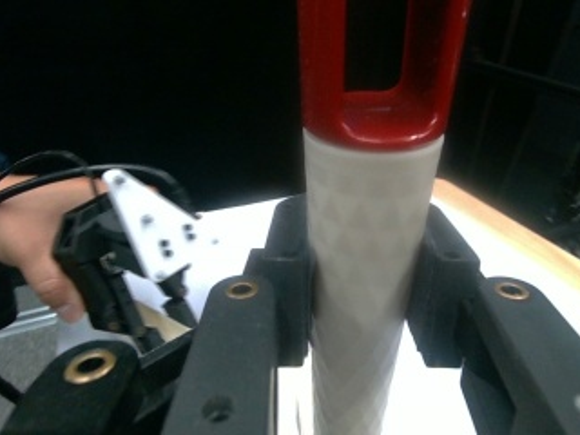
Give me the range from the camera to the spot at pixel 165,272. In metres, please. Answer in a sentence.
The spot at pixel 165,272 sits 0.249 m from the camera.
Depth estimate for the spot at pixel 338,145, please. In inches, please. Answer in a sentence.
The estimated depth of the spot at pixel 338,145 from the camera is 2.7 in.
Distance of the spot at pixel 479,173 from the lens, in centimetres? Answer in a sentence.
The range from the camera to the spot at pixel 479,173 is 140.3 cm.
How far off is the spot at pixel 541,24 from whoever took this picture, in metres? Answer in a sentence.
Along the camera's viewing axis, the spot at pixel 541,24 is 1.159 m out.
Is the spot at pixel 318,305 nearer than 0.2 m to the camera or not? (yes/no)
yes
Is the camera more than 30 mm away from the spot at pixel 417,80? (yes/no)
yes
